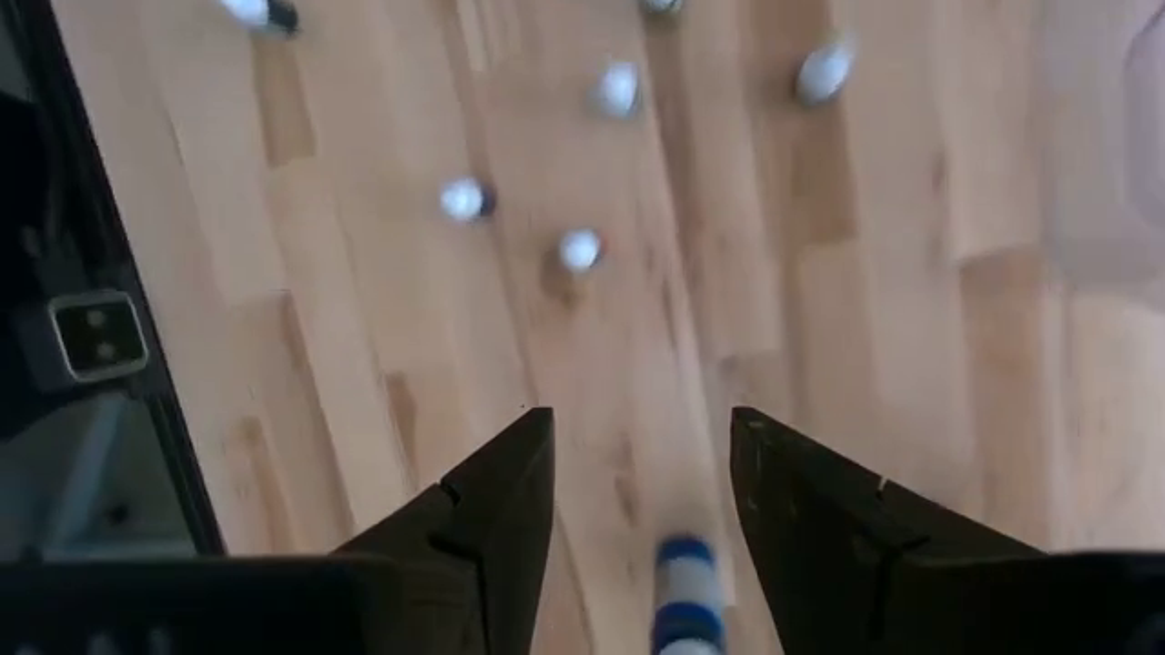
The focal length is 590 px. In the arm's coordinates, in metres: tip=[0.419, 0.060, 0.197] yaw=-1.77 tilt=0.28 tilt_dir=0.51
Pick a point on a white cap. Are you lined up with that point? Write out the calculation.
White cap: at (579, 246)
Where the gripper would land: (684, 306)
Gap right in the image ≈ -0.048 m
Gap up in the image ≈ 0.031 m
Image right, in the arm's axes = (cos(yaw), sin(yaw)) = (cos(-1.77), sin(-1.77)) = (-0.198, -0.980)
Image up, in the arm's axes = (-sin(yaw), cos(yaw)) = (0.980, -0.198)
Move = gap right · image right + gap up · image up = -0.048 · (-0.198, -0.980) + 0.031 · (0.980, -0.198) = (0.040, 0.041) m
New position = tip + move = (0.419, 0.060) + (0.040, 0.041) = (0.459, 0.101) m
Length of the move = √(0.040² + 0.041²) = 0.057 m
Lined up (within 0.02 m)? 0.057 ≥ 0.02, so no
